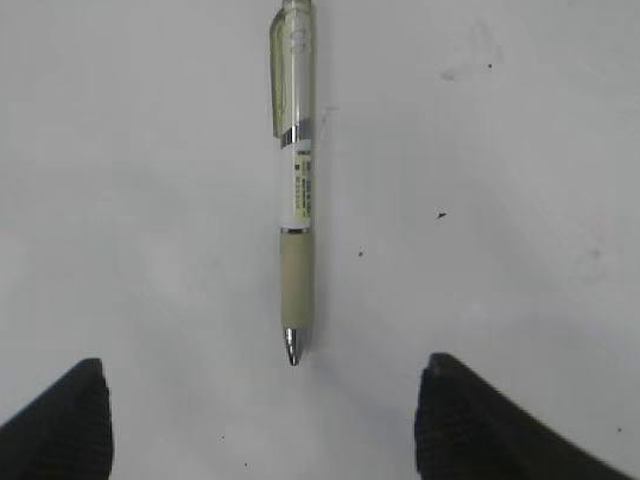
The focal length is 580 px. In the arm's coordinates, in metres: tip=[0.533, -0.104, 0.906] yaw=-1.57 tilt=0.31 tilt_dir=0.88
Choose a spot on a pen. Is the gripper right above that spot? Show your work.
Pen: pixel (291, 35)
Spot straight below the gripper: (325, 248)
Gap right in the picture ≈ -0.014 m
Gap up in the picture ≈ 0.080 m
Picture right, in the arm's axes = (cos(yaw), sin(yaw)) = (cos(-1.57), sin(-1.57)) = (0.001, -1.000)
Picture up, in the arm's axes = (-sin(yaw), cos(yaw)) = (1.000, 0.001)
Move = gap right * picture right + gap up * picture up = -0.014 * (0.001, -1.000) + 0.080 * (1.000, 0.001) = (0.080, 0.014) m
Goal = tip + move = (0.533, -0.104) + (0.080, 0.014) = (0.613, -0.090) m
Distance to move = sqrt(0.080^2 + 0.014^2) = 0.081 m
Lined up (within 0.02 m)? 0.081 >= 0.02, so no
